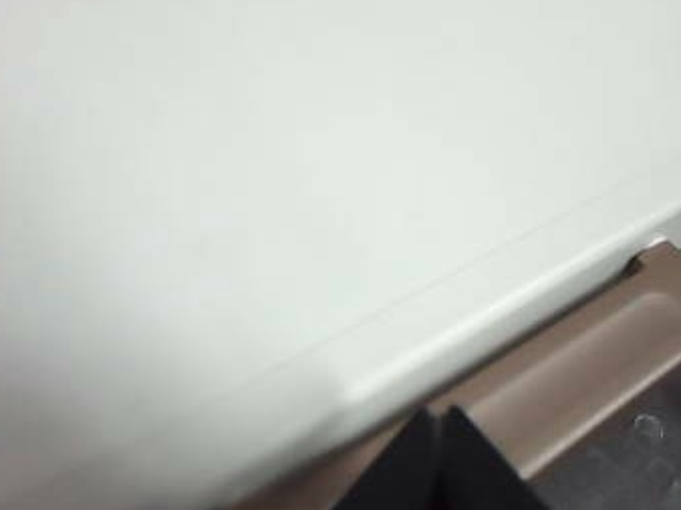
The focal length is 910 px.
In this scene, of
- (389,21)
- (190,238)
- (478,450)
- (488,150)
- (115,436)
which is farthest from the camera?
(389,21)

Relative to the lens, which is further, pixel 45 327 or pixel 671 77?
pixel 671 77

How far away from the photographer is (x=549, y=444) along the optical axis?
0.597 feet

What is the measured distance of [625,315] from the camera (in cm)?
20.6

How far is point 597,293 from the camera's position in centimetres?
21.8

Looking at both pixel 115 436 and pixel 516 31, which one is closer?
pixel 115 436

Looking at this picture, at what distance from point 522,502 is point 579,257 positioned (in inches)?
4.58

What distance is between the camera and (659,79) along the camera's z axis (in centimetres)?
24.2

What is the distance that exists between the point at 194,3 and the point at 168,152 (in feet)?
0.174

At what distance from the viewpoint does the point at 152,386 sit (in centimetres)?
16.3

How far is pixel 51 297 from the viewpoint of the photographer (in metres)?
0.171

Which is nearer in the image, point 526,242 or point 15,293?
point 15,293

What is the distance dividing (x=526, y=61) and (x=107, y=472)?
0.488 ft

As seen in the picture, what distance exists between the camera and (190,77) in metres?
0.213

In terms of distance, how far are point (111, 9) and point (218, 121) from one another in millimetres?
44

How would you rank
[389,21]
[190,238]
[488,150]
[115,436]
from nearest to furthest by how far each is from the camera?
1. [115,436]
2. [190,238]
3. [488,150]
4. [389,21]

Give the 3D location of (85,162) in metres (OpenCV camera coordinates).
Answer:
(-0.051, -0.019, 0.193)

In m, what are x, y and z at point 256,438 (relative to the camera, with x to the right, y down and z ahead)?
(-0.014, 0.031, 0.162)

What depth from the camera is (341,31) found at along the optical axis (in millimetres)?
233

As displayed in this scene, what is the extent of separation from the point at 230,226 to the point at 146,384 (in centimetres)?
3.8

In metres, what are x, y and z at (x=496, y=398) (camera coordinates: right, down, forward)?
(0.032, 0.029, 0.187)

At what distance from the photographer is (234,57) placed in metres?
0.220

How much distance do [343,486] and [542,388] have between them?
4.8 centimetres
